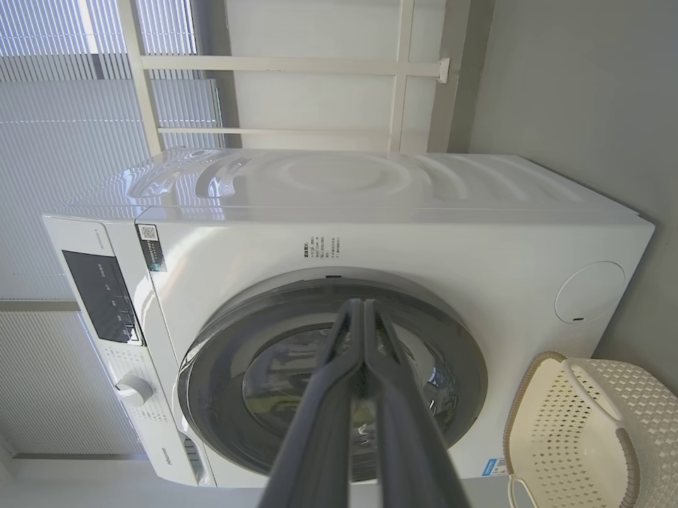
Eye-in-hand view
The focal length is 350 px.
### Estimate how far from the lens the control knob at (133,390) is. Answer in mm. Roughly is fine. Reply in plain English.
527 millimeters.

### Depth estimate for pixel (200,107), please. Answer in mm. Roughly is fine. Reply in plain English.
It's roughly 1081 millimeters from the lens.

### Check whether the distance from the camera to pixel (567,80) exceeds 300 millimeters.
Yes

### Pick the farther one: pixel (311,91) or pixel (645,64). Reply in plain English.
My answer is pixel (311,91).

### Distance of pixel (71,182) from the lens? Answer in mm. Roughly is fine. Reply in plain English.
Roughly 1172 millimeters.

